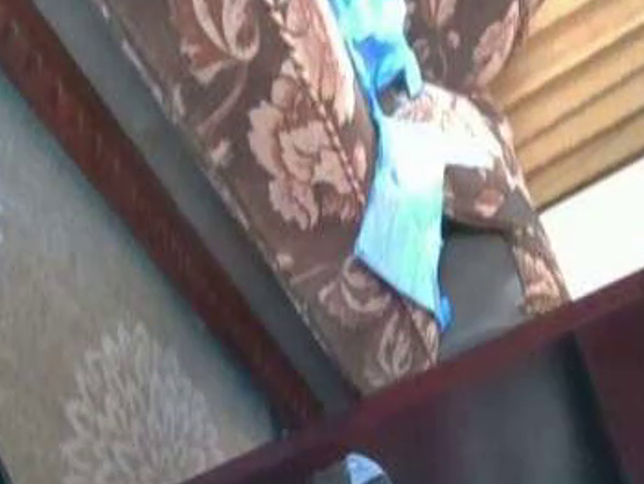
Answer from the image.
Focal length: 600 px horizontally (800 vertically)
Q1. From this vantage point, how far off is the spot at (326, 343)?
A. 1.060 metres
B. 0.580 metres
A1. A

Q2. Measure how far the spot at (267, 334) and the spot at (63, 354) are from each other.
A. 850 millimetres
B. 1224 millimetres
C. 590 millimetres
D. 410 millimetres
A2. D

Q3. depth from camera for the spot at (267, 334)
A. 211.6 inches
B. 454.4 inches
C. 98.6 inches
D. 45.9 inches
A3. D

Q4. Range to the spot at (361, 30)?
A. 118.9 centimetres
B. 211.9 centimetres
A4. A

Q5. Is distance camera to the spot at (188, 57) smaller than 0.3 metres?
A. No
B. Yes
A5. A

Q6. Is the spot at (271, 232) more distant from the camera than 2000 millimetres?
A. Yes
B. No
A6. B

